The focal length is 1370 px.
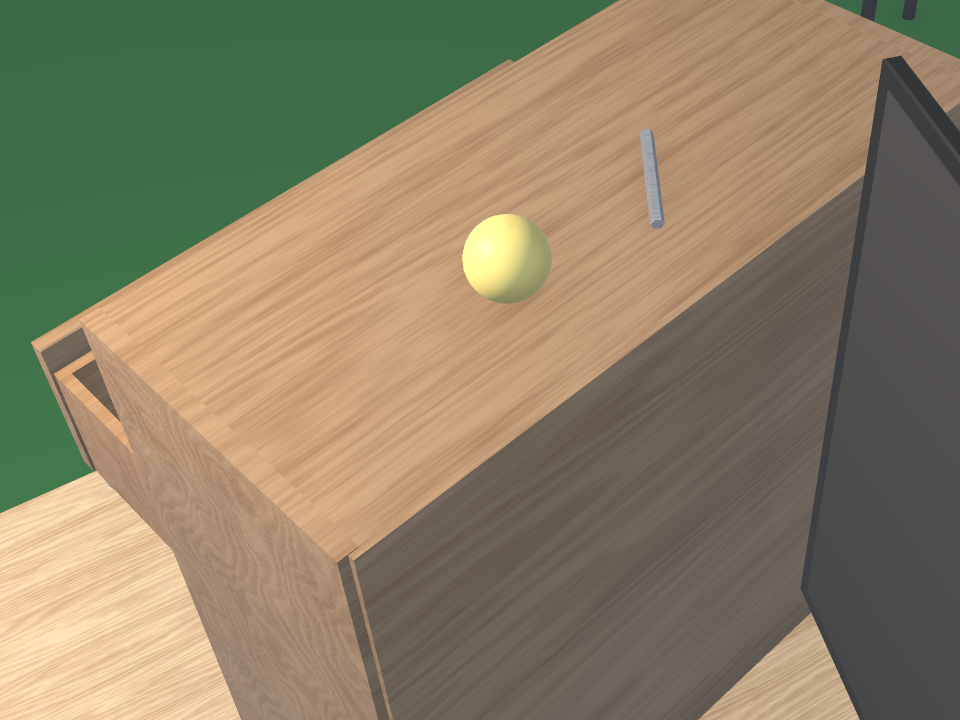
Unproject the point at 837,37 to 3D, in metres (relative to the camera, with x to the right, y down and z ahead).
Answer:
(0.194, -0.175, 0.746)

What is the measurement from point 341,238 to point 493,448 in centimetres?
15.5

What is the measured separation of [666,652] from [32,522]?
0.53 meters

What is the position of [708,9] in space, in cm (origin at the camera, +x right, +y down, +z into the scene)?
(12.9, -19.8, 77.5)

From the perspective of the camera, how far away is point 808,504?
0.84m

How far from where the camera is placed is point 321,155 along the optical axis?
2867 millimetres

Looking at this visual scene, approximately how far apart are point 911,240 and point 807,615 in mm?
470

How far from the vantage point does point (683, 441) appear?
0.68 meters

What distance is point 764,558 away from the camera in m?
0.84

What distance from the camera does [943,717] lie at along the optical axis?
2.030 feet

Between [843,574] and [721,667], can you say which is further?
[721,667]

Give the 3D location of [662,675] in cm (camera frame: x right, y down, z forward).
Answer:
(10.9, 18.9, 82.1)

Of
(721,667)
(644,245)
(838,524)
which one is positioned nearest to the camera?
(644,245)

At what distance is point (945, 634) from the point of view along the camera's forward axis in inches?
23.48

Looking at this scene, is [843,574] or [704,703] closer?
[843,574]

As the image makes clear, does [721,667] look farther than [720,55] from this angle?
Yes

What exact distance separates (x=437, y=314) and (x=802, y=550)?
373 millimetres

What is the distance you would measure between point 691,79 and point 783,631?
15.97 inches

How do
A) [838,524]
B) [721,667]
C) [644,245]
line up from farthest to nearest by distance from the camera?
[721,667] > [838,524] > [644,245]

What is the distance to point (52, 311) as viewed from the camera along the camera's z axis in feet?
8.52

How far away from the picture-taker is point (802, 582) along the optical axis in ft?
2.61

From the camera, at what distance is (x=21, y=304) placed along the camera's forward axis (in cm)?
261.7

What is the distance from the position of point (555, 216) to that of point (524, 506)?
147 millimetres
